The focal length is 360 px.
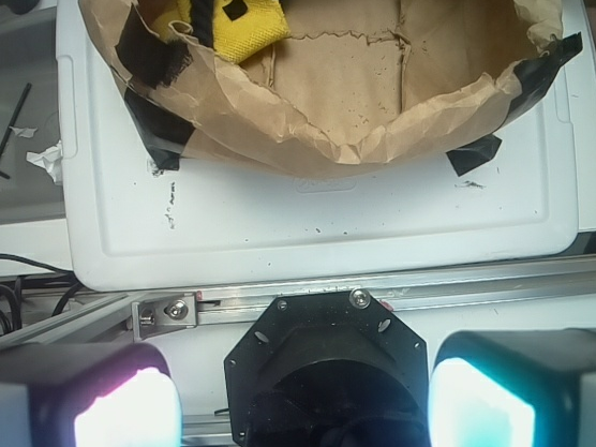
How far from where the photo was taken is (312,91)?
0.291m

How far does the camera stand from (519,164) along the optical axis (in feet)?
0.974

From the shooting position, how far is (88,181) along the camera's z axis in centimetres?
29.0

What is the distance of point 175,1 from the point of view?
280mm

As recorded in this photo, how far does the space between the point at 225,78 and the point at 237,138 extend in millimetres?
29

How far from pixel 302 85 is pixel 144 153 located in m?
0.143

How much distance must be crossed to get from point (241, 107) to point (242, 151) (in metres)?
0.029

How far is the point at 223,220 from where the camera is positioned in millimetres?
289

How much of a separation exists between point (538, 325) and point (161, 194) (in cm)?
33.5

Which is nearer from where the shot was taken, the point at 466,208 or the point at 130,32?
the point at 130,32

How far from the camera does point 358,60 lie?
293 mm

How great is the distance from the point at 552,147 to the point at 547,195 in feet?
0.141

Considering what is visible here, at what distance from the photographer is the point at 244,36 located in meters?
0.273

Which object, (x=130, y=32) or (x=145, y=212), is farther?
(x=145, y=212)

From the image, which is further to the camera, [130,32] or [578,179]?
[578,179]

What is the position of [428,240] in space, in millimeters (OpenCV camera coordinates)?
(107, 14, 290)

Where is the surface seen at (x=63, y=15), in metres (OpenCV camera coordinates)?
(-0.209, -0.187, 0.297)

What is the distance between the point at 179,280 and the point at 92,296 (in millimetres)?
82

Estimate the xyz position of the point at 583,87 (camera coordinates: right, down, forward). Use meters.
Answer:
(0.258, -0.124, 0.303)

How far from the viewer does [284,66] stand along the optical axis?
0.291 m

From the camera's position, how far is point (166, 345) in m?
0.282
